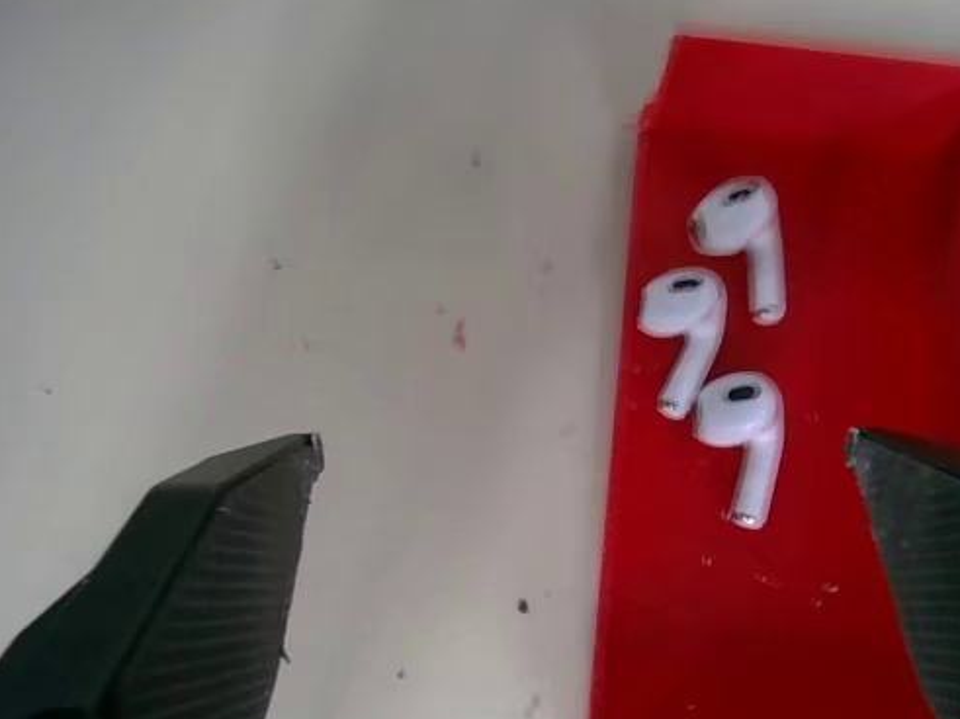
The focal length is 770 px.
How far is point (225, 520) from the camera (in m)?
0.07
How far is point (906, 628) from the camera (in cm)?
8.9
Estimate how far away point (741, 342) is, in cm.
18.2
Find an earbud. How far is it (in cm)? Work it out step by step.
Pixel: (740, 405)
Edges: (739, 374), (739, 524)
Size in pixels = 524 - 374 = 150 px
Real size ≈ 3.3 cm
Distance from the camera = focal length × real size / size in pixels = 770 × 3.3 / 150 = 16.9 cm
